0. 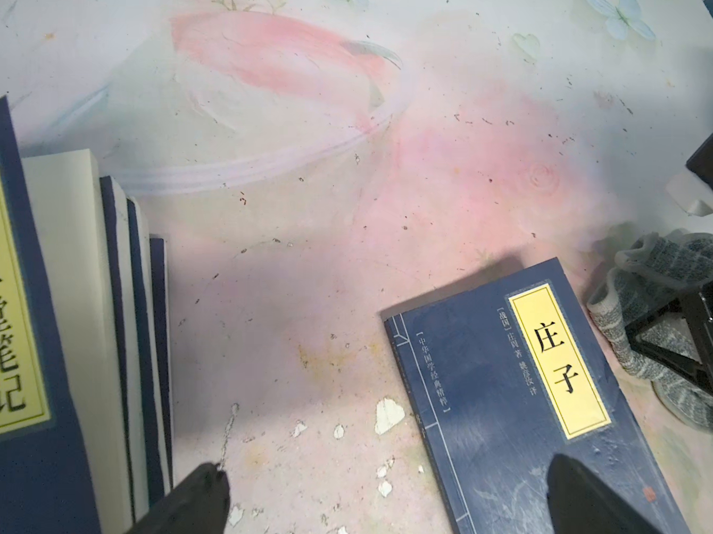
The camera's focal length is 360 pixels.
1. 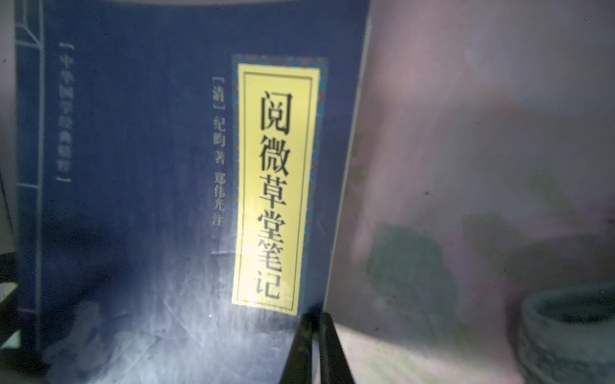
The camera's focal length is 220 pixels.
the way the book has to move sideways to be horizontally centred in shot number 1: right.
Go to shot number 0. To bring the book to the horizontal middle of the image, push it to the left.
